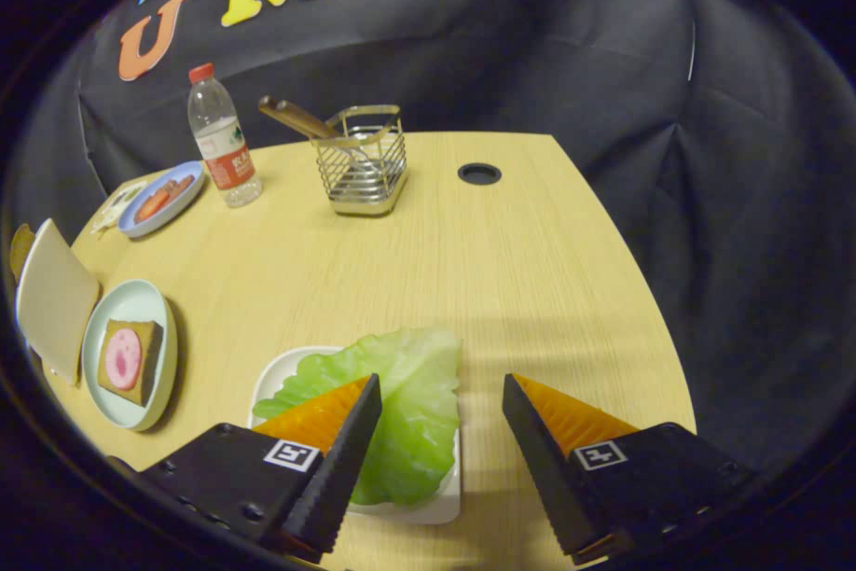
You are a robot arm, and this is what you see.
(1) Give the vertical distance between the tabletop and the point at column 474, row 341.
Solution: About 0.0 cm
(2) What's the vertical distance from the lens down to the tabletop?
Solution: About 21.1 cm
